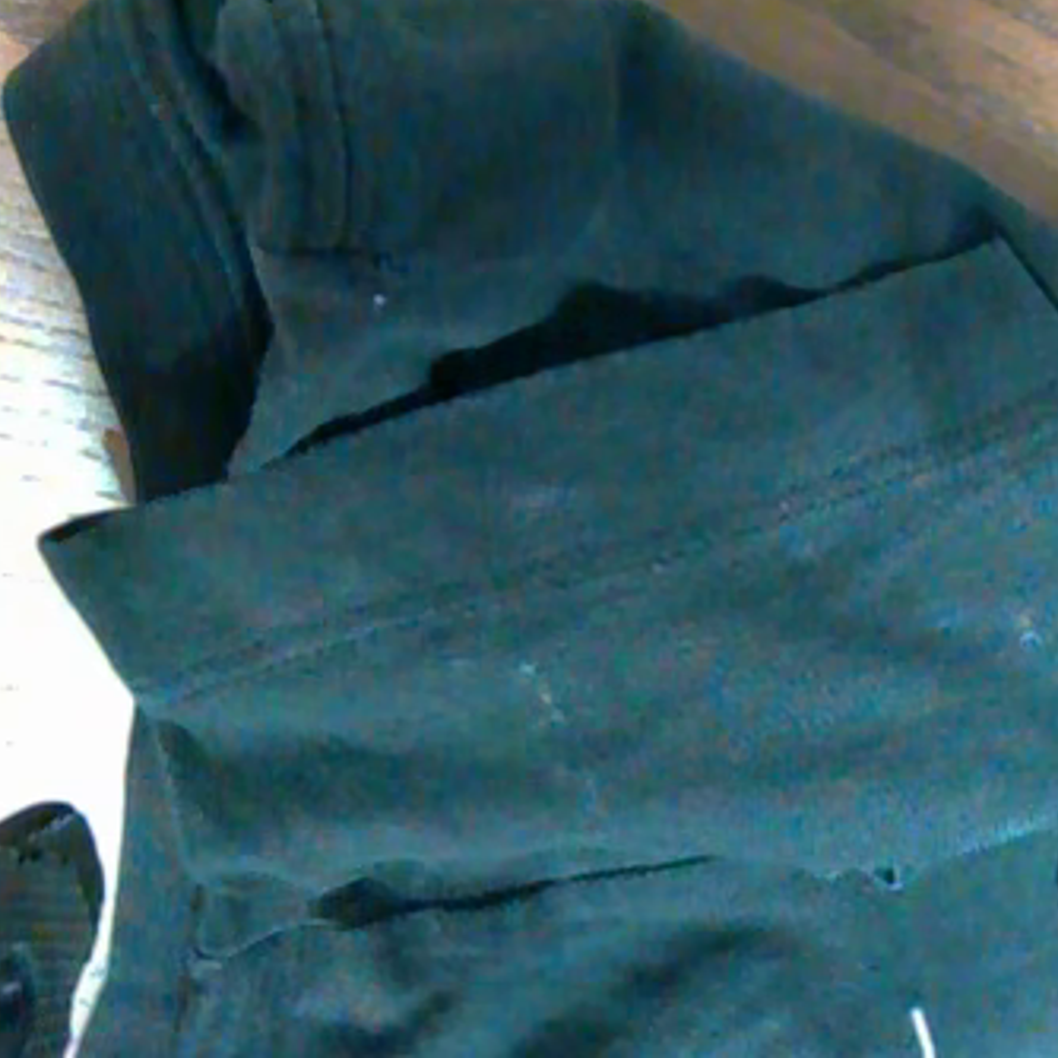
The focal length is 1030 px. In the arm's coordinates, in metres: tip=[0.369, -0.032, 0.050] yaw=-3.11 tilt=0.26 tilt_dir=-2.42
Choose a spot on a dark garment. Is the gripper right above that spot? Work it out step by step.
Dark garment: at (812, 517)
Spot straight below the gripper: (514, 661)
Offset right in the picture ≈ 0.041 m
Offset up in the picture ≈ 0.017 m
Picture right, in the arm's axes = (cos(yaw), sin(yaw)) = (cos(-3.11), sin(-3.11)) = (-1.000, -0.032)
Picture up, in the arm's axes = (-sin(yaw), cos(yaw)) = (0.032, -1.000)
Move = offset right × picture right + offset up × picture up = 0.041 × (-1.000, -0.032) + 0.017 × (0.032, -1.000) = (-0.040, -0.018) m
New position = tip + move = (0.369, -0.032) + (-0.040, -0.018) = (0.329, -0.050) m
Length of the move = √((-0.040)² + (-0.018)²) = 0.044 m
Lined up (within 0.02 m)? 0.044 ≥ 0.02, so no
